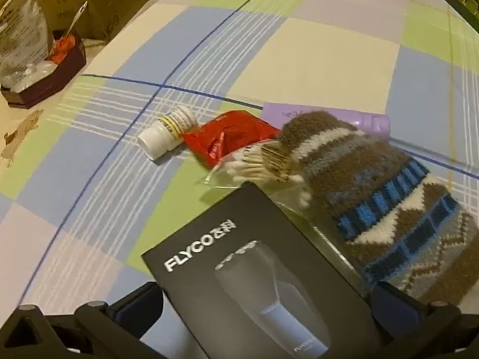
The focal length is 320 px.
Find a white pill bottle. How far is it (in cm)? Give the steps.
Position in the image: (167, 131)
Endpoints: (142, 149), (194, 115)
Apparent size = √((194 - 142)² + (149 - 115)²) = 62 px
Actual size ≈ 4.9 cm
Depth = focal length × actual size / apparent size = 320 × 4.9 / 62 = 25.3 cm
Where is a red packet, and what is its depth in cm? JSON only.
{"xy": [229, 138], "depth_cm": 22.6}
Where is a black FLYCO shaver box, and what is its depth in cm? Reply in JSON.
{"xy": [259, 279], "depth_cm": 15.7}
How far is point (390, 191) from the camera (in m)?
0.162
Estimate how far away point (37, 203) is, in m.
0.231
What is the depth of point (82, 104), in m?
0.290
